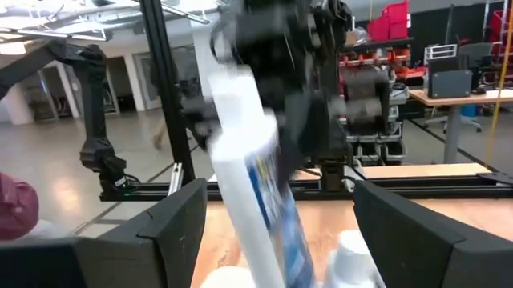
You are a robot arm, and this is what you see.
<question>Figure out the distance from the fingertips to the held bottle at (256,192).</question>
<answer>Looks like 1.3cm.</answer>
